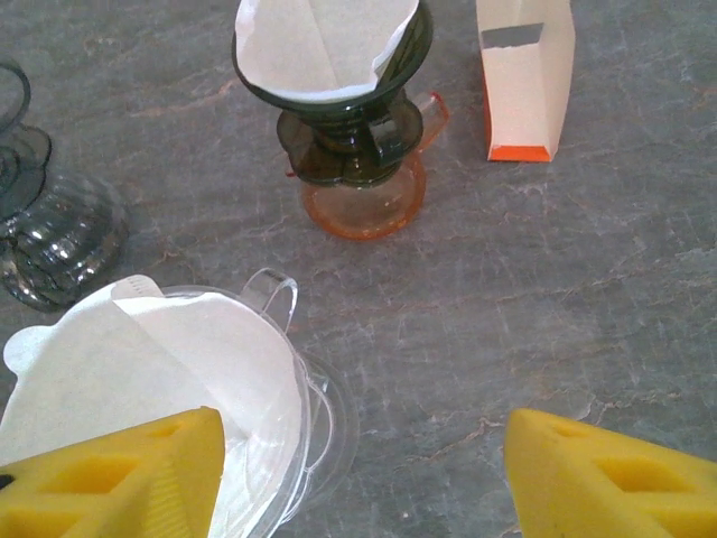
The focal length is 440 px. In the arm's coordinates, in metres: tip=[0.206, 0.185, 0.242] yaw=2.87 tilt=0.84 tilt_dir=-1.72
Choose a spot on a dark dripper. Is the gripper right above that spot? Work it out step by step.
Dark dripper: at (347, 112)
Where the gripper would land: (410, 436)
Gap right in the picture ≈ -0.018 m
Gap up in the picture ≈ 0.147 m
Picture right, in the arm's axes = (cos(yaw), sin(yaw)) = (cos(2.87), sin(2.87)) = (-0.963, 0.268)
Picture up, in the arm's axes = (-sin(yaw), cos(yaw)) = (-0.268, -0.963)
Move = gap right · picture right + gap up · picture up = -0.018 · (-0.963, 0.268) + 0.147 · (-0.268, -0.963) = (-0.022, -0.146) m
Goal = tip + move = (0.206, 0.185) + (-0.022, -0.146) = (0.184, 0.039) m
Distance to move = √((-0.022)² + (-0.146)²) = 0.148 m
Lined up (within 0.02 m)? 0.148 ≥ 0.02, so no
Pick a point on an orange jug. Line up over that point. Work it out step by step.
Orange jug: at (364, 207)
Where the gripper would land: (410, 436)
Gap right in the picture ≈ -0.029 m
Gap up in the picture ≈ 0.175 m
Picture right, in the arm's axes = (cos(yaw), sin(yaw)) = (cos(2.87), sin(2.87)) = (-0.963, 0.268)
Picture up, in the arm's axes = (-sin(yaw), cos(yaw)) = (-0.268, -0.963)
Move = gap right · picture right + gap up · picture up = -0.029 · (-0.963, 0.268) + 0.175 · (-0.268, -0.963) = (-0.019, -0.176) m
Goal = tip + move = (0.206, 0.185) + (-0.019, -0.176) = (0.187, 0.009) m
Distance to move = √((-0.019)² + (-0.176)²) = 0.177 m
Lined up to begin with (within 0.02 m)? 0.177 ≥ 0.02, so no
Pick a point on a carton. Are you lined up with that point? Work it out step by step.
Carton: at (524, 79)
Where the gripper would land: (410, 436)
Gap right in the picture ≈ 0.118 m
Gap up in the picture ≈ 0.303 m
Picture right, in the arm's axes = (cos(yaw), sin(yaw)) = (cos(2.87), sin(2.87)) = (-0.963, 0.268)
Picture up, in the arm's axes = (-sin(yaw), cos(yaw)) = (-0.268, -0.963)
Move = gap right · picture right + gap up · picture up = 0.118 · (-0.963, 0.268) + 0.303 · (-0.268, -0.963) = (-0.195, -0.260) m
Goal = tip + move = (0.206, 0.185) + (-0.195, -0.260) = (0.011, -0.075) m
Distance to move = √((-0.195)² + (-0.260)²) = 0.325 m
Lined up (within 0.02 m)? 0.325 ≥ 0.02, so no
